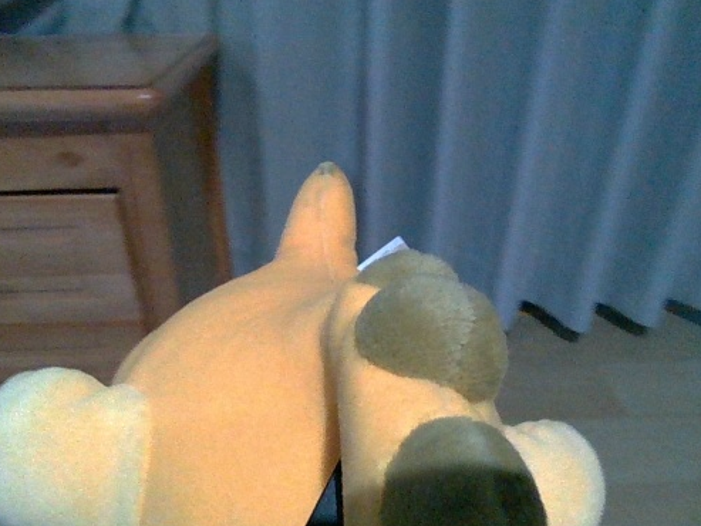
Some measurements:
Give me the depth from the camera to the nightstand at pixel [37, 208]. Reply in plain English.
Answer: The camera is separated from the nightstand at pixel [37, 208] by 53.5 centimetres.
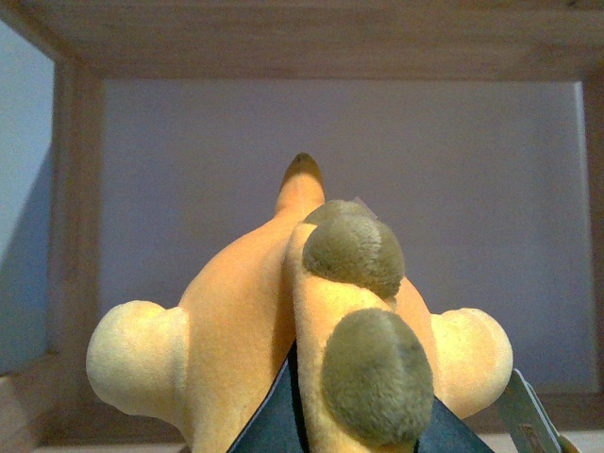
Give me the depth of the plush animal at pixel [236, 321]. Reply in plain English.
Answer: The camera is separated from the plush animal at pixel [236, 321] by 11.6 centimetres.
